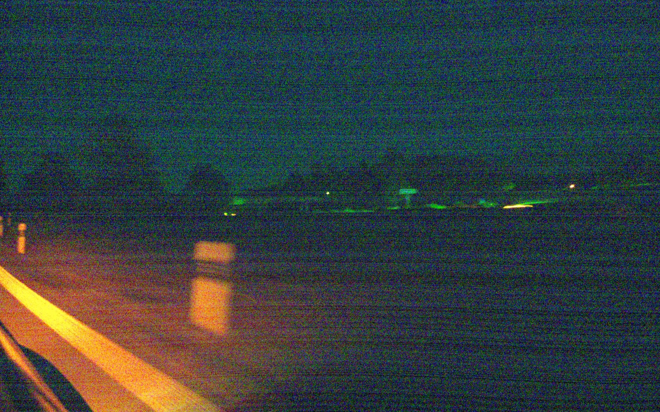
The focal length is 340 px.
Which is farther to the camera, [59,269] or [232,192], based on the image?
[232,192]

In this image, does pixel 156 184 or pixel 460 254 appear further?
pixel 156 184

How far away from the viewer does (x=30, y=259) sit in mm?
10397

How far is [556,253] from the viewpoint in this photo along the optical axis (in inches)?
390

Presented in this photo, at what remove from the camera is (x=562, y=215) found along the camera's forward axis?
995 inches

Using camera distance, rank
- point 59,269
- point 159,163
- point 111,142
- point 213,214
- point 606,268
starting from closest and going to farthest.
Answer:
point 606,268
point 59,269
point 111,142
point 159,163
point 213,214

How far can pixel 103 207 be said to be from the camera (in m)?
37.3

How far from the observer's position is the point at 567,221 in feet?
73.3

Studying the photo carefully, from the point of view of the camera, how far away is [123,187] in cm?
3399

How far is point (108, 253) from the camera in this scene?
1254cm

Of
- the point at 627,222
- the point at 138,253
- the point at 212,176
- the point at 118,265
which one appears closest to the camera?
the point at 118,265

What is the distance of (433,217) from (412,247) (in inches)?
1086

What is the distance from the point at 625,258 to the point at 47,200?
83971 mm

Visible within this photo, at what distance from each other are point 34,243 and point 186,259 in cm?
1120

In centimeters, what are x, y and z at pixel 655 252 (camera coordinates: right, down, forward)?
(995, 139, 1032)

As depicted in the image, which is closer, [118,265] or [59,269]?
[59,269]

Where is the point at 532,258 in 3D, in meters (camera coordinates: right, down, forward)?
(5.51, 1.37, 9.08)

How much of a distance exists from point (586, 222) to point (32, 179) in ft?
282

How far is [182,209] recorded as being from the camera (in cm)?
6006

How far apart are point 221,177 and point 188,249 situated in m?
65.2

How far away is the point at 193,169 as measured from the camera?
7841cm

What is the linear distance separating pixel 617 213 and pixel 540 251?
17.3 metres

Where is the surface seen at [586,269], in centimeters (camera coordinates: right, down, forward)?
(566, 135, 743)
